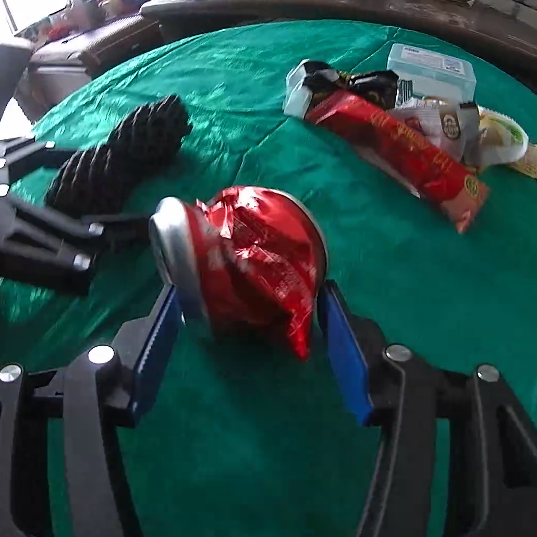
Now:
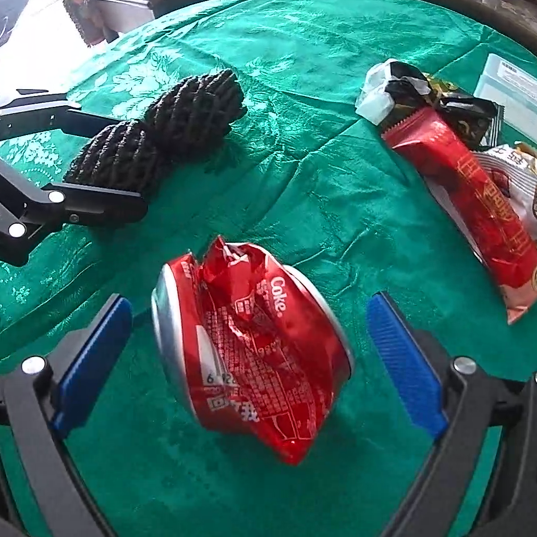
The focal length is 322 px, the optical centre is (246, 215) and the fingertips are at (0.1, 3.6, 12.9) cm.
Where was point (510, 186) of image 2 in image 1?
[422, 125]
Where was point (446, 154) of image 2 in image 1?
[359, 114]
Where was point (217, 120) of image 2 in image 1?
[170, 136]
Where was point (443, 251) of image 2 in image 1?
[382, 195]
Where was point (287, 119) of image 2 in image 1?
[227, 129]
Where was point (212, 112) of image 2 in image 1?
[165, 129]
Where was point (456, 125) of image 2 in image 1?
[367, 96]
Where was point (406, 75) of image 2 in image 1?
[318, 70]
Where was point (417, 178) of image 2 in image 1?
[346, 147]
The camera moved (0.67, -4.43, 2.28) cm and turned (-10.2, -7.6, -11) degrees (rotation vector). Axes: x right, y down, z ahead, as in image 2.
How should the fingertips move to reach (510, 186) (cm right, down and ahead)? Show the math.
Same point in image 1: (422, 125)
Lens distortion: large, but it has little effect on this depth
Without the rotation = (422, 125) rotated by (10.2, 7.6, 11) degrees = (519, 94)
Disparity in y = 94 − 186 = -92 px
Pixels from centre = 94 − 215 = -121 px
Depth = (focal length × move down − pixels from centre × move ahead) / disparity = (322 × (-4.43) − (-121) × 2.28) / (-92) = (-1426.46 − (-275.88)) / (-92) = -1150.58 / (-92) = 12.5 cm
Right of the camera ≈ 13.8 cm
Down from the camera ≈ -1.5 cm
Offset = (right, down, depth) − fingertips = (13.8, -1.5, 12.5) − (0.1, 3.6, 12.9) = (13.7, -5.1, -0.4) cm
Is that point where the fingertips would close? no
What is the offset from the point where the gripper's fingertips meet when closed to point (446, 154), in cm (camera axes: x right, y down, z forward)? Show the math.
Same point in image 1: (359, 114)
Lens distortion: large, but it has little effect on this depth
Without the rotation = (359, 114) rotated by (10.2, 7.6, 11) degrees = (446, 70)
Disparity in y = 70 − 154 = -84 px
Pixels from centre = 70 − 215 = -145 px
Depth = (focal length × move down − pixels from centre × move ahead) / disparity = (322 × (-4.43) − (-145) × 2.28) / (-84) = (-1426.46 − (-330.6)) / (-84) = -1095.86 / (-84) = 13.0 cm
Right of the camera ≈ 9.5 cm
Down from the camera ≈ -3.0 cm
Offset = (right, down, depth) − fingertips = (9.5, -3.0, 13.0) − (0.1, 3.6, 12.9) = (9.4, -6.6, 0.1) cm
Is that point where the fingertips would close? no
